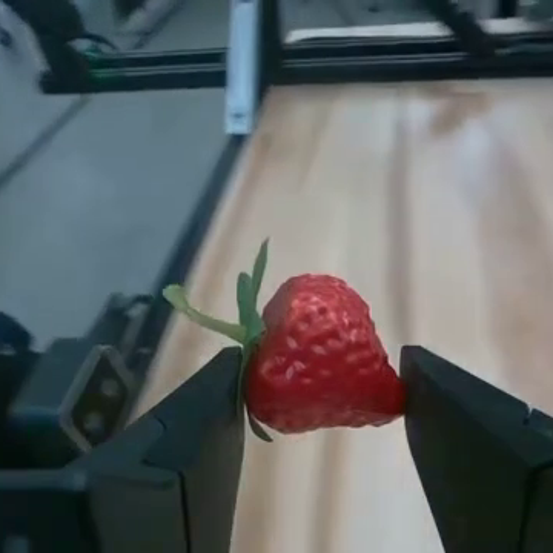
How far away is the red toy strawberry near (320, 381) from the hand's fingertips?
Around 1.2 cm

